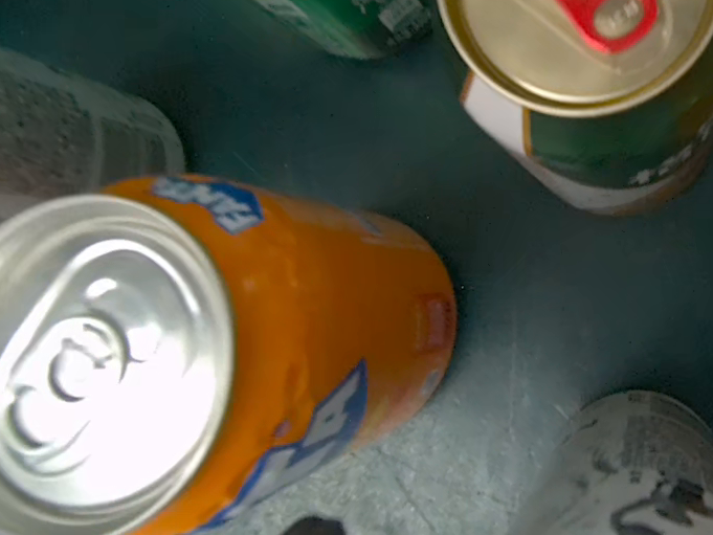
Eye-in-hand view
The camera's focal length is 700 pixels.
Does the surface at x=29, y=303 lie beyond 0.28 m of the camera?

no

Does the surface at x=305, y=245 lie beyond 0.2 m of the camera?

no

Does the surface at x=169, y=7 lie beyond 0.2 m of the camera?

yes

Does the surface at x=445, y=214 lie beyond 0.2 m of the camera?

yes

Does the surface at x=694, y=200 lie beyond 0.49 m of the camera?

no

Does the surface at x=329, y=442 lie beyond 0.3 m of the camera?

no

